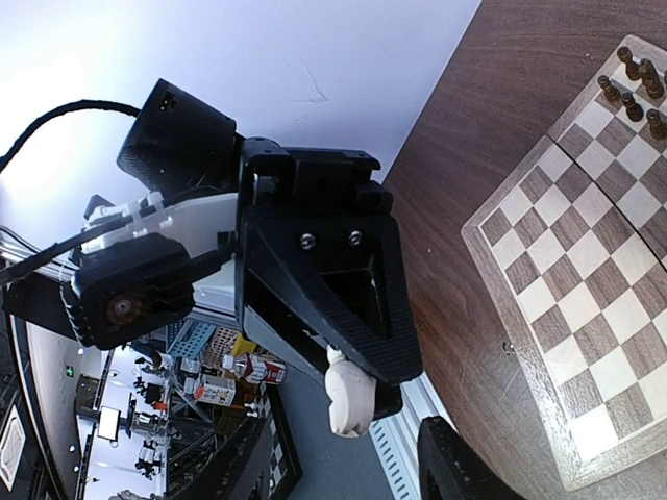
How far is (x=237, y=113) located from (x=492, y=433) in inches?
22.54

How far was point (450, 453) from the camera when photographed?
2.72 inches

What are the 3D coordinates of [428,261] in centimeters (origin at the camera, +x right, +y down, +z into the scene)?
(11.7, 1.9, 45.0)

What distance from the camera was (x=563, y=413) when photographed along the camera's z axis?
212mm

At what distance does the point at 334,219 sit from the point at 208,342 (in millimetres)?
844

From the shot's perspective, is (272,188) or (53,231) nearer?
(272,188)

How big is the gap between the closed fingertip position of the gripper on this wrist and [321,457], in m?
0.515

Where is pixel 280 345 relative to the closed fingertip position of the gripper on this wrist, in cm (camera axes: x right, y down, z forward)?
(-2.5, -1.5, 4.6)

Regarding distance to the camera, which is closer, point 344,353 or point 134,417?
point 344,353

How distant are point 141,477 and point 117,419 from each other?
605 millimetres

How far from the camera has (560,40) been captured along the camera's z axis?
1.051ft

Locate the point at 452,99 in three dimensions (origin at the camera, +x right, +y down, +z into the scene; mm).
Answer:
(175, -227, 493)

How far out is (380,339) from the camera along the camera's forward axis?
110mm

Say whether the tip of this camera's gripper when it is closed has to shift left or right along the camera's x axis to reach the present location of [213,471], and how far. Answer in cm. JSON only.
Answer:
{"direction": "left", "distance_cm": 2.9}

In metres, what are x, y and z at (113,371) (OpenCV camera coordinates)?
(-2.499, 1.370, 3.204)

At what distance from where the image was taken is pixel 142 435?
8.785 ft

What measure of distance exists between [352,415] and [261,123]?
0.549 m

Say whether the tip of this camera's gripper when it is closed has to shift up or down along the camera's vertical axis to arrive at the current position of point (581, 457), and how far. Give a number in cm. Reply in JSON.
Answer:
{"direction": "down", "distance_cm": 9.8}

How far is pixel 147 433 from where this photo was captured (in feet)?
8.843

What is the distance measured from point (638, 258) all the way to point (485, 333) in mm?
176

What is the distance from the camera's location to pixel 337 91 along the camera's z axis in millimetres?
557

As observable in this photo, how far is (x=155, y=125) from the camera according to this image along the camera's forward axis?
6.57 inches

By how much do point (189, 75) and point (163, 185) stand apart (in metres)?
0.396

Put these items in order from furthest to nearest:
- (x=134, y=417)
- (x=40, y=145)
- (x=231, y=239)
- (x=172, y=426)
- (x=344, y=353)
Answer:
1. (x=172, y=426)
2. (x=134, y=417)
3. (x=40, y=145)
4. (x=231, y=239)
5. (x=344, y=353)

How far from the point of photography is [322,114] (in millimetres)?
574

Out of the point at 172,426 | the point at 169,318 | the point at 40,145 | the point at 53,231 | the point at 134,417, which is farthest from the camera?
the point at 172,426

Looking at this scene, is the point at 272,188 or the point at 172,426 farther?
the point at 172,426
